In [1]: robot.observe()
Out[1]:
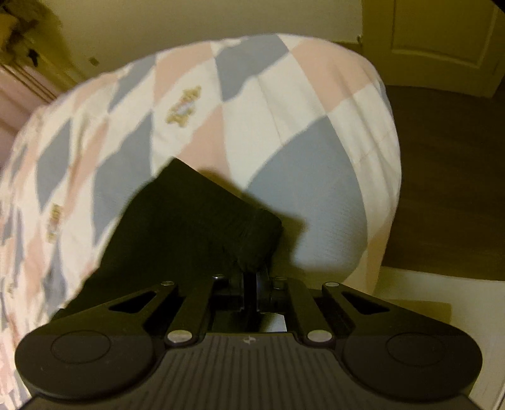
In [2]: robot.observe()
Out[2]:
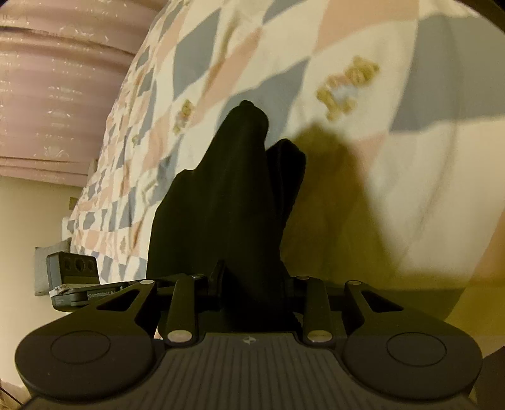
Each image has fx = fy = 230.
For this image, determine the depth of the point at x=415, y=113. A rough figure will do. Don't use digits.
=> Fifteen centimetres
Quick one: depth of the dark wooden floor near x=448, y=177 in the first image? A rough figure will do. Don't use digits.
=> Sixty-eight centimetres
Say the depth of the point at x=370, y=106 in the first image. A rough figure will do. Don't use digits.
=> Twenty-four centimetres
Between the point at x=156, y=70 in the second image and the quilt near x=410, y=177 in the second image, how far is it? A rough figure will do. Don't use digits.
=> Sixty-two centimetres
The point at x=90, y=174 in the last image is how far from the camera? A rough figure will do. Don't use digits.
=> One hundred eighty-two centimetres
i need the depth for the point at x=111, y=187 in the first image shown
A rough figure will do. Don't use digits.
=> Thirty-one centimetres
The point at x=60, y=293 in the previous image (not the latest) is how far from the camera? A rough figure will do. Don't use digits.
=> Thirty-one centimetres
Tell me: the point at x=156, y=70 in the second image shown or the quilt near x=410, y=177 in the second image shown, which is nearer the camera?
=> The quilt near x=410, y=177 in the second image shown
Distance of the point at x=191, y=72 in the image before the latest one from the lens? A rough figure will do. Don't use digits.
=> Thirty-four centimetres
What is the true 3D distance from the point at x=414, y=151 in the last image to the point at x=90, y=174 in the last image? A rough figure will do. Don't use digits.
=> Two hundred thirty-five centimetres
